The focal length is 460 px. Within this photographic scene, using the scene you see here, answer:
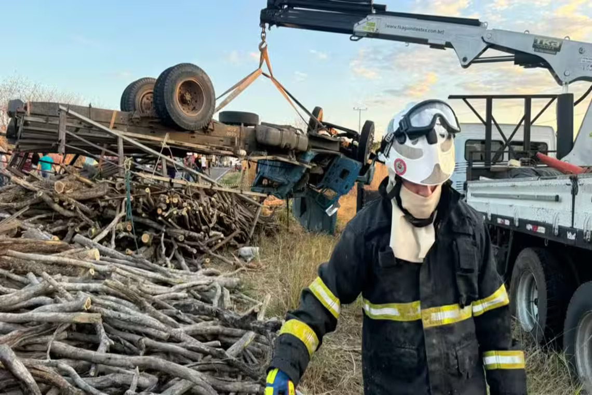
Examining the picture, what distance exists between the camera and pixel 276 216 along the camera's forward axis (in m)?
9.95

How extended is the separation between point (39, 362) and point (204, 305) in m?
1.50

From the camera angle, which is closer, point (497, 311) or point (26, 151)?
point (497, 311)

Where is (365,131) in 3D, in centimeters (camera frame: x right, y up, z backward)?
(131, 123, -861)

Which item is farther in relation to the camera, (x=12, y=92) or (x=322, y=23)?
(x=12, y=92)

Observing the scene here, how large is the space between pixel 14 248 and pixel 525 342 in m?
4.37

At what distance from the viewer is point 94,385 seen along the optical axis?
2625 mm

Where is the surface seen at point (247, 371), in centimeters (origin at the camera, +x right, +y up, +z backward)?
(-33, -118, -311)

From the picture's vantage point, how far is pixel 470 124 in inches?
293

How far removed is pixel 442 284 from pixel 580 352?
2.14 m

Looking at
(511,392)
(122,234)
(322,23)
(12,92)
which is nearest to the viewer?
(511,392)

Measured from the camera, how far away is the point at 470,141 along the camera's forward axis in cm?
753

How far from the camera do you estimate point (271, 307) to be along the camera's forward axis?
15.2ft

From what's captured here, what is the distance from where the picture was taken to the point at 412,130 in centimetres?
162

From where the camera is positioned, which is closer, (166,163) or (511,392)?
(511,392)

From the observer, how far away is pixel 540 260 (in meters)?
3.75

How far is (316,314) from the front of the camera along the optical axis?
1.65 meters

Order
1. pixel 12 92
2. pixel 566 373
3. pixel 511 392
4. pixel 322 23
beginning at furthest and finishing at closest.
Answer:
1. pixel 12 92
2. pixel 322 23
3. pixel 566 373
4. pixel 511 392

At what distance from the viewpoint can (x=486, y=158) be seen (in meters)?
6.51

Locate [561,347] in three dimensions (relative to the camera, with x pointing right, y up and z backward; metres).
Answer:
(2.04, -1.15, -3.54)

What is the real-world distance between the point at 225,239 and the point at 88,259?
11.1 ft

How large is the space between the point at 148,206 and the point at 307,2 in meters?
4.16

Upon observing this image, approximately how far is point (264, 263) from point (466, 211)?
5.44 meters
